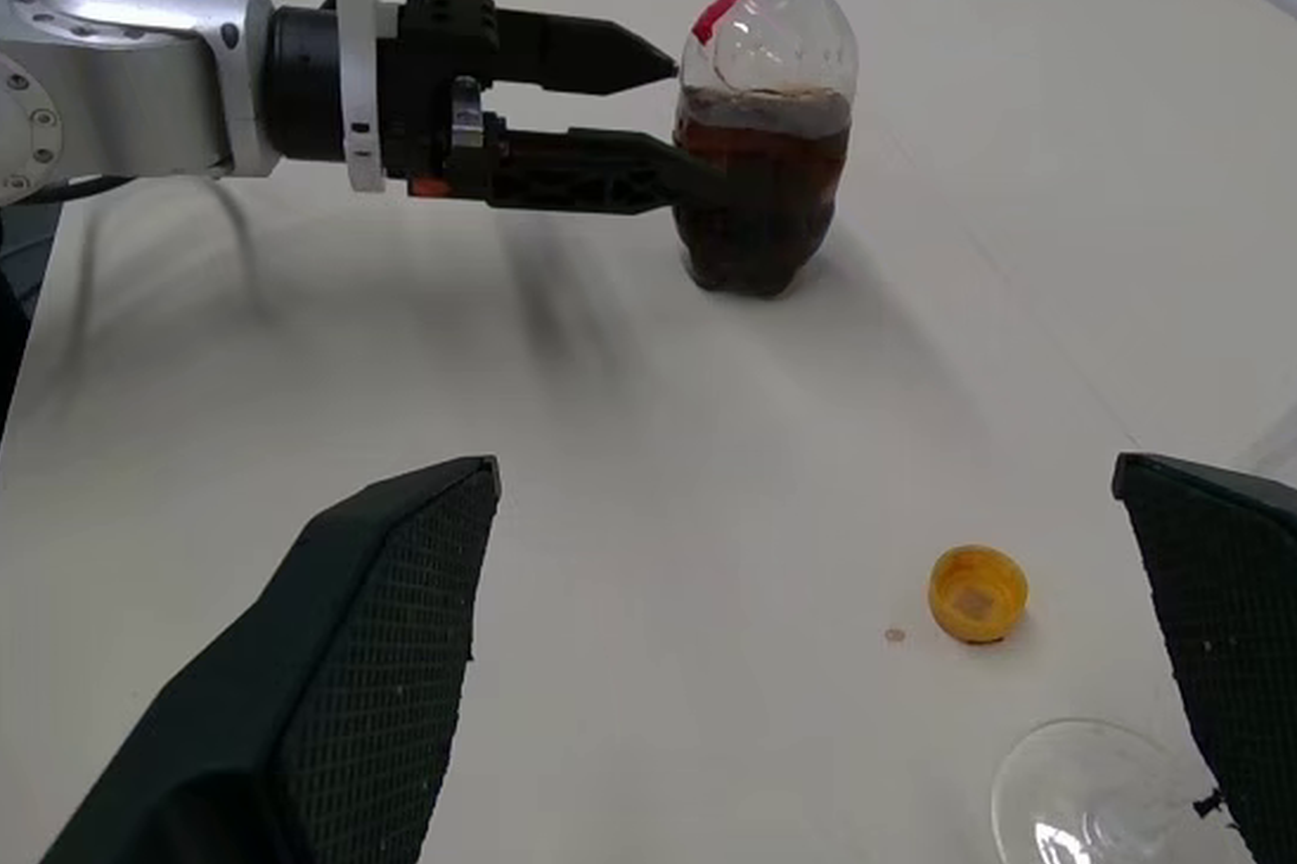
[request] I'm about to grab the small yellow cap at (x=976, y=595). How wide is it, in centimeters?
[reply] 3.0 centimetres.
